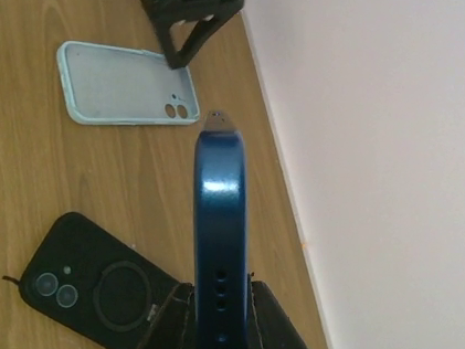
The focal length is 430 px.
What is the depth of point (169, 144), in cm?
44.3
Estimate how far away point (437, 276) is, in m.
0.474
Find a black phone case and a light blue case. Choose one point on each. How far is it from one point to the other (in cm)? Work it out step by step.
Black phone case: pixel (119, 293), depth ≈ 34.3 cm
Light blue case: pixel (112, 84), depth ≈ 40.6 cm
Offset in the image plane ≈ 17.8 cm
Depth offset = 40.6 - 34.3 = 6.3 cm
Straight-line distance = √(offset in the image plane² + depth offset²) = √(17.8² + 6.3²) = 18.9 cm
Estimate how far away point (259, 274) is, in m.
0.484
